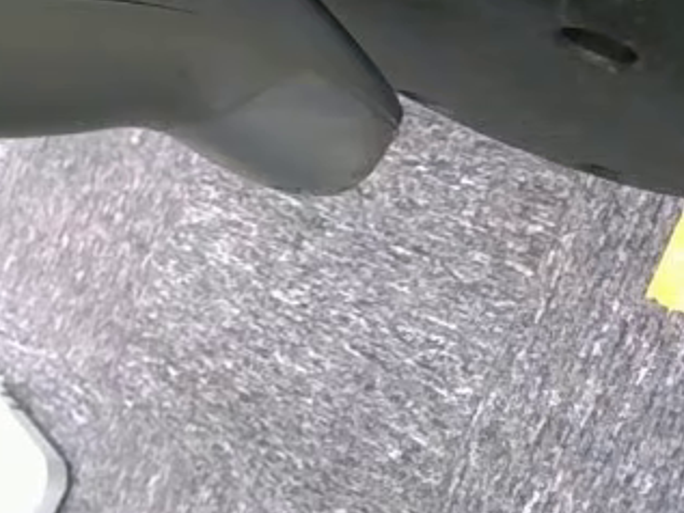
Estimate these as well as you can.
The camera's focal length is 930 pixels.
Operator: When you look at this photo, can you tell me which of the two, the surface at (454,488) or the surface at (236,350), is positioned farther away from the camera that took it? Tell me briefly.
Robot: The surface at (236,350) is further.
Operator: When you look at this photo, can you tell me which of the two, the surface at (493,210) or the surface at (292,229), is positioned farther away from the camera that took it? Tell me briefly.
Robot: The surface at (292,229) is further.
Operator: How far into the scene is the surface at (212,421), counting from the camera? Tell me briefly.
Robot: Somewhere near 1203 millimetres.
